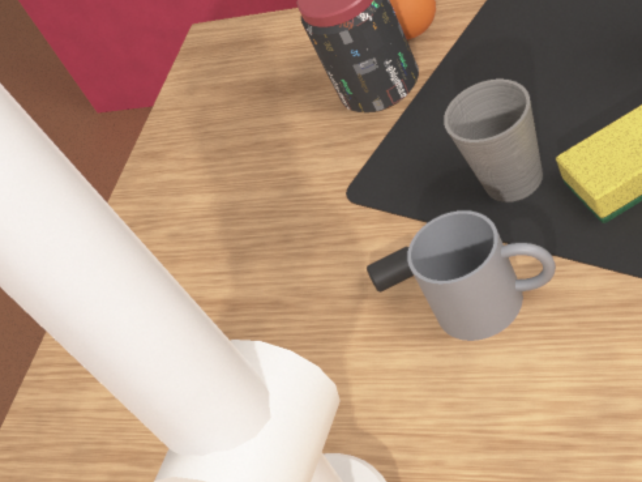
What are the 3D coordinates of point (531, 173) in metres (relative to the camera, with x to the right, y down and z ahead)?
(0.183, -0.059, 1.035)

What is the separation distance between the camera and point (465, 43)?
122.5 centimetres

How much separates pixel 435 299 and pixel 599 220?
16.5cm

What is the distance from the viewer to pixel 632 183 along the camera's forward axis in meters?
0.98

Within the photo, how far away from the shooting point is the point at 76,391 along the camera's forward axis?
1.11 metres

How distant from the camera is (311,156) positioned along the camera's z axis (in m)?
1.21

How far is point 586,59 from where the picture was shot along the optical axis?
1.14 meters

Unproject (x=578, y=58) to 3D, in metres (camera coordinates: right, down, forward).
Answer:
(0.248, -0.176, 1.144)

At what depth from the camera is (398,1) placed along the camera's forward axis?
1.22 meters

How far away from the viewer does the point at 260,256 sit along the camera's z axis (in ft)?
3.73

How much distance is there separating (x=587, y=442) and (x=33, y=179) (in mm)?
463

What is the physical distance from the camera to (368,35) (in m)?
1.14

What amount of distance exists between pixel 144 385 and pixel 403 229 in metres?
0.44

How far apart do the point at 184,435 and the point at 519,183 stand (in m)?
0.43

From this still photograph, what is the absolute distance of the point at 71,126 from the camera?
107.31 inches

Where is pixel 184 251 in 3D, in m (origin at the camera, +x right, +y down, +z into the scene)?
(-0.134, 0.010, 1.184)
